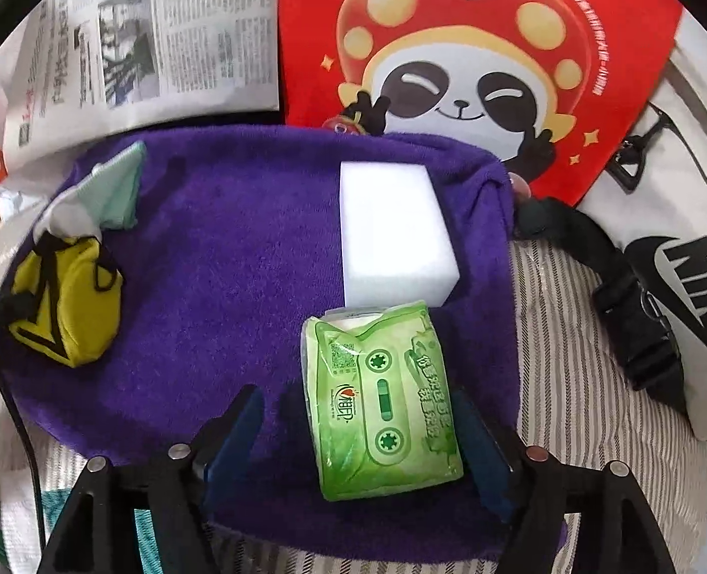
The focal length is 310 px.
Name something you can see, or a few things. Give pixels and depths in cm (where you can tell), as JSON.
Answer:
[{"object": "tissue pack", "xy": [382, 405], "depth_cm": 10.3}, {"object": "pouch", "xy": [68, 314]}, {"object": "towel", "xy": [222, 269], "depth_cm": 16.1}, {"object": "sponge", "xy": [395, 234], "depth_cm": 13.9}, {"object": "white waist bag", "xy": [694, 249]}]

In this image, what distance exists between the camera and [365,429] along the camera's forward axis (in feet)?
0.325

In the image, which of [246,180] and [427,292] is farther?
[246,180]

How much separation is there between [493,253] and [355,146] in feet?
0.336

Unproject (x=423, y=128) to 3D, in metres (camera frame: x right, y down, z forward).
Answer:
(0.042, -0.098, 0.169)

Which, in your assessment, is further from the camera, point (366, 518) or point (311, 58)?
point (311, 58)

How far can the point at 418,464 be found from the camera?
0.093m

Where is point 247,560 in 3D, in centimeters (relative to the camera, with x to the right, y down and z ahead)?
(-4.8, 11.9, 9.0)

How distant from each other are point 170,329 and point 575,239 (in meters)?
0.269

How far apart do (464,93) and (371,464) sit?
0.620ft

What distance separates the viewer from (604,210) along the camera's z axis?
0.529ft

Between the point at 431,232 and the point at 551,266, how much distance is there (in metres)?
0.110

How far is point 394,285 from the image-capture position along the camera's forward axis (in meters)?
0.132

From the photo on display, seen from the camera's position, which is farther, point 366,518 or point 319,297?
point 319,297

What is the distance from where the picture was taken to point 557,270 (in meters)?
0.182

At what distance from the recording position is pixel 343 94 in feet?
0.539

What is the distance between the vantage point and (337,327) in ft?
0.399

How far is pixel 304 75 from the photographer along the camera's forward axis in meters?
0.159
